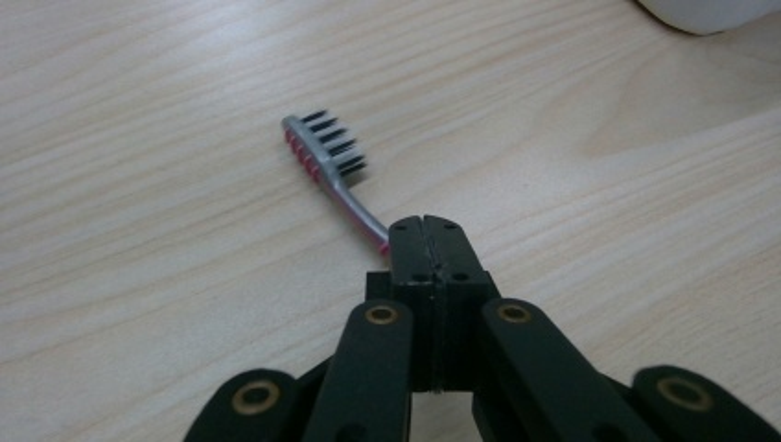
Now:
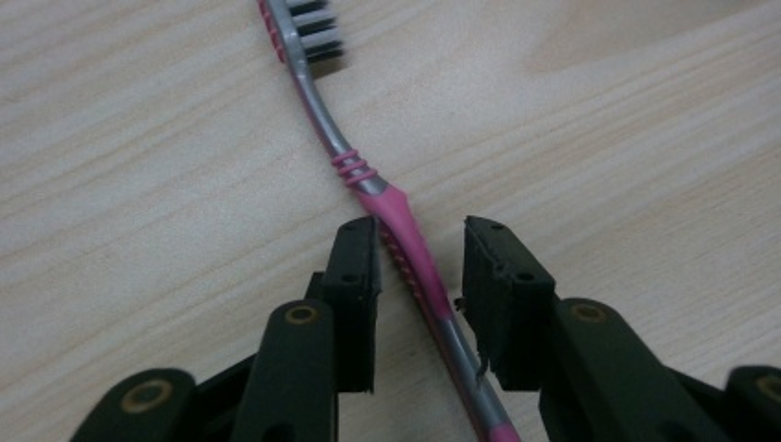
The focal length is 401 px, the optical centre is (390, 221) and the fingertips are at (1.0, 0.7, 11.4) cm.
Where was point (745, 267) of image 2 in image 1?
out of view
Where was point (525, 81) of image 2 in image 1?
[584, 162]
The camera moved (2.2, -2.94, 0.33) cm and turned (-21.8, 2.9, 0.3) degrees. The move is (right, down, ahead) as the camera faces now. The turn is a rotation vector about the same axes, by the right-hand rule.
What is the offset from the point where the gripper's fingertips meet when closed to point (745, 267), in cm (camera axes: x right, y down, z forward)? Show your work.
Same point in image 1: out of view, so can't triangulate
Depth by eye ≈ 12.5 cm
Right of the camera = (x - centre x) · depth / focal length = (745 - 390) · 12.5 / 401 = 11.1 cm
Down from the camera = (y - centre y) · depth / focal length = (267 - 221) · 12.5 / 401 = 1.4 cm
Offset = (right, down, depth) - fingertips = (11.1, 1.4, 12.5) - (1.0, 0.7, 11.4) = (10.1, 0.7, 1.1) cm
If I closed now, would that point be between the fingertips? no
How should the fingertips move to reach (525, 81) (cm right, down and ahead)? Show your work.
Same point in image 1: (584, 162)
Lens distortion: small
Without the rotation = (584, 162) rotated by (21.8, -2.9, -0.3) degrees = (584, -9)
Shift in y = -9 - 81 = -90 px
Pixels from centre = -9 - 221 = -230 px
Depth = (focal length · move down - pixels from centre · move ahead) / shift = (401 · (-2.94) - (-230) · 0.33) / (-90) = (-1178.94 - (-75.9)) / (-90) = -1103.04 / (-90) = 12.3 cm
Right of the camera = (x - centre x) · depth / focal length = (525 - 390) · 12.3 / 401 = 4.1 cm
Down from the camera = (y - centre y) · depth / focal length = (81 - 221) · 12.3 / 401 = -4.3 cm
Offset = (right, down, depth) - fingertips = (4.1, -4.3, 12.3) - (1.0, 0.7, 11.4) = (3.1, -5.0, 0.9) cm
If I closed now, would that point be between the fingertips? no
